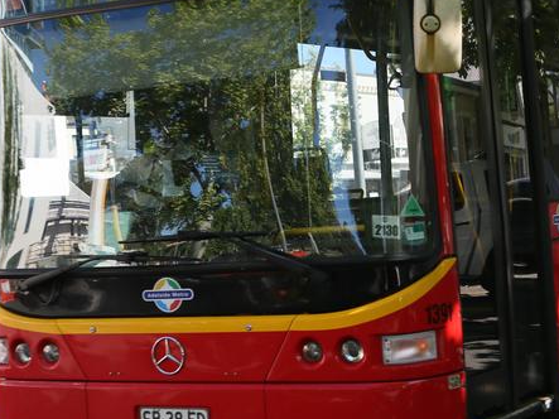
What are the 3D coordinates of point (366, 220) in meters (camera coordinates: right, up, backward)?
(0.41, -0.05, -6.34)

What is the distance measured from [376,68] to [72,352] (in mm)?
2109

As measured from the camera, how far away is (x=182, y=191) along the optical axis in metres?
6.64

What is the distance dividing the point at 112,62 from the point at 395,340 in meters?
2.01

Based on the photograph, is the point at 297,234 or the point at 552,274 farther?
the point at 552,274

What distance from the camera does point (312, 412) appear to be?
6299mm

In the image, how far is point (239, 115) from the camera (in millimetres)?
6574

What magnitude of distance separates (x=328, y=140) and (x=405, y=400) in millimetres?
1276

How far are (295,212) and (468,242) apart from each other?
0.94 meters

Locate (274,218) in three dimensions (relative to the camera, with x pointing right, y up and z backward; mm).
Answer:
(-24, -45, -6453)

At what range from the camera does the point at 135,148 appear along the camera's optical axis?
676 cm

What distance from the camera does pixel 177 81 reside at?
667 centimetres

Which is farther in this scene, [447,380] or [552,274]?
[552,274]

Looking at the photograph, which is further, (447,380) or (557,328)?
(557,328)

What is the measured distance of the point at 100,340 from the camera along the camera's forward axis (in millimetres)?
6775

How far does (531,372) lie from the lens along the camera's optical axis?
7381mm

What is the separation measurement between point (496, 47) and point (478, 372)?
180 cm

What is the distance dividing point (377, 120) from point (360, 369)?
1176 mm

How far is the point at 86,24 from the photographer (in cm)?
692

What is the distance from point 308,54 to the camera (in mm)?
6474

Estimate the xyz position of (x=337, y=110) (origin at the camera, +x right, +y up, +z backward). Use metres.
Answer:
(0.28, 0.47, -6.44)
